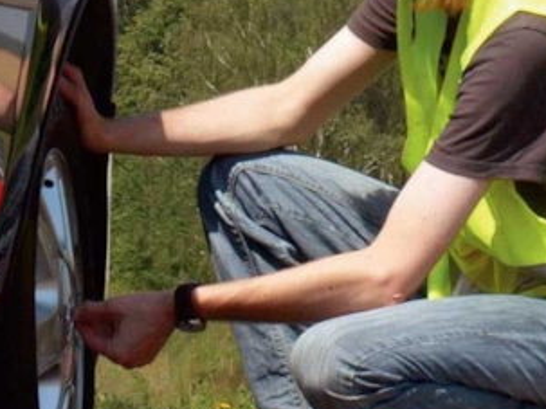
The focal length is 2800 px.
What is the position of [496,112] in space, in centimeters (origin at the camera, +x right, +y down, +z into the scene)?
(38, -15, 470)

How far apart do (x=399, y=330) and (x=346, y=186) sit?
1.39ft

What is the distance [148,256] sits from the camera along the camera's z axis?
220ft

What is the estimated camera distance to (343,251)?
5131mm

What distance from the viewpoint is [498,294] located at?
4.96 metres

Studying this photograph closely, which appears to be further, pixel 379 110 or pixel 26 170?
pixel 379 110

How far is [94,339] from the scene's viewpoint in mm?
5031

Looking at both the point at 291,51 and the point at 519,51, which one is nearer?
the point at 519,51

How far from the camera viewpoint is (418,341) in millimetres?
4839

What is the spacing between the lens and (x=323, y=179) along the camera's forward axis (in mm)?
5157

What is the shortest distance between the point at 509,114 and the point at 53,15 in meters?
0.89

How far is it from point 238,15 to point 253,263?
2247 inches

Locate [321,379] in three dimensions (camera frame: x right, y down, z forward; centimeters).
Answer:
(8, 30, 485)

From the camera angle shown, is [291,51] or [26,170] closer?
[26,170]

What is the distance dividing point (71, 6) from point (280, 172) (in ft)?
1.61

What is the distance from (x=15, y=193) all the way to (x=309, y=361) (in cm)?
60

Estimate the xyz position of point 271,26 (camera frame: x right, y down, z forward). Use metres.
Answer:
(-0.04, -3.95, 62.06)

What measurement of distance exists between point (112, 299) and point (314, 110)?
68cm

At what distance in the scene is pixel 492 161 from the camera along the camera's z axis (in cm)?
471

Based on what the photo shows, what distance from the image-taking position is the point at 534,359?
487 centimetres

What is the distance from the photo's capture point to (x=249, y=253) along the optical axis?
5.17 metres
